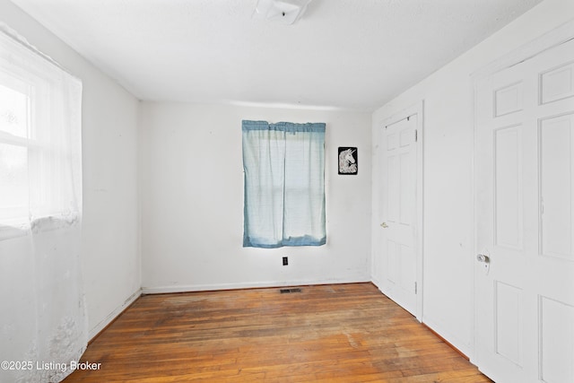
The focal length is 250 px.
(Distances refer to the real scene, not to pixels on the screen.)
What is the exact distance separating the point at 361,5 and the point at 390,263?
2.72m

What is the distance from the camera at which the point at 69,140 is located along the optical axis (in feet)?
5.94

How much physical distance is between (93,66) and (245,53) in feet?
4.65

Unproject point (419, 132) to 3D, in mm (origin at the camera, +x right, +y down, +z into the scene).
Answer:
(1358, -608, 2570)

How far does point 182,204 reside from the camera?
3252mm

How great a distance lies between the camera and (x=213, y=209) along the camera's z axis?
331 centimetres

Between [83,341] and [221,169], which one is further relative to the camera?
[221,169]

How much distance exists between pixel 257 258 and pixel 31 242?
90.4 inches

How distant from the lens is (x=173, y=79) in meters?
2.52

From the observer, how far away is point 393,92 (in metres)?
2.88

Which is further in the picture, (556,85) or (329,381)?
(329,381)

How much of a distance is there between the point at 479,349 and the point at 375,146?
2.46 meters

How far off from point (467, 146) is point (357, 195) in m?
1.71

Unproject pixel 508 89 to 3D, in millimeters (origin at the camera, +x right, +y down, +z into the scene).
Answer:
(1462, -676, 1655)

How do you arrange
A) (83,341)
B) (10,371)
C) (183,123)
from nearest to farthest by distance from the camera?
(10,371)
(83,341)
(183,123)

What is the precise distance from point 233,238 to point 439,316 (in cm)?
241

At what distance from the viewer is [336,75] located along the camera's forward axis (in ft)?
8.00

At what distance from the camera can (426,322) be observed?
2451 mm

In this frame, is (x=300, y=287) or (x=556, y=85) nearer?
(x=556, y=85)

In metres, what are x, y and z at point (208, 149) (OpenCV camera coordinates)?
(-1.03, -0.55, 3.29)

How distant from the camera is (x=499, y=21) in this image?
1.64m

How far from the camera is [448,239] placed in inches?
86.4

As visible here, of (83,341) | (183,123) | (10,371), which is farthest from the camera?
(183,123)
